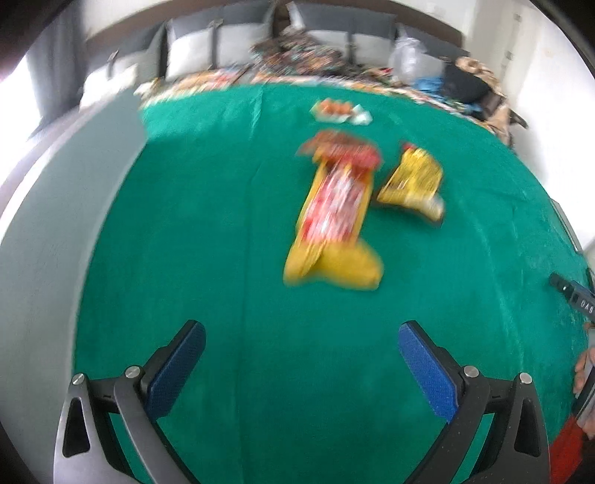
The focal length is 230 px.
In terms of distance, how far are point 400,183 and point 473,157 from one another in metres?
0.262

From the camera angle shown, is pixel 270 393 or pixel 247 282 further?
pixel 247 282

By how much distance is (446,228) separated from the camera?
0.189 metres

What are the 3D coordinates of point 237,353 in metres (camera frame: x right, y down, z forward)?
(-0.037, 0.057, 0.124)

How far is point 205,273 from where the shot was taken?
0.494 ft

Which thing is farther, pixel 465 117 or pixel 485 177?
pixel 465 117

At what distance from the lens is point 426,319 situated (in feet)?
0.461

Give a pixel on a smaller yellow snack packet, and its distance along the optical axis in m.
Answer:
[413,182], 0.201 m

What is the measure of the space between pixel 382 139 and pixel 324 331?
0.267 metres

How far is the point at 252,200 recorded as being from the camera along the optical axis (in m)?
0.190

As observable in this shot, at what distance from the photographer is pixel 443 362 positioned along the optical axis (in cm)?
6.9

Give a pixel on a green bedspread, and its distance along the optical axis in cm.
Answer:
(208, 231), 17.0 cm

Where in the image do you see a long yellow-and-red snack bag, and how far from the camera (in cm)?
(335, 216), 15.6 cm

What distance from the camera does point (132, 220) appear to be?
0.172 metres

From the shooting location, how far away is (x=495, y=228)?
7.83 inches

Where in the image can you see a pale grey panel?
(56, 209)

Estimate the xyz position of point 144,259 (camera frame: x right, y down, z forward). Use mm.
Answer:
(-124, 2, 152)

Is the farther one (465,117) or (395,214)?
(465,117)

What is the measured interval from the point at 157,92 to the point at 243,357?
1076 millimetres

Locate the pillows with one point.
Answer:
[219, 45]

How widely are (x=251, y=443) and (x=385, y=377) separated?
0.291 ft

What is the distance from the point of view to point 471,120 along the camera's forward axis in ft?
2.427
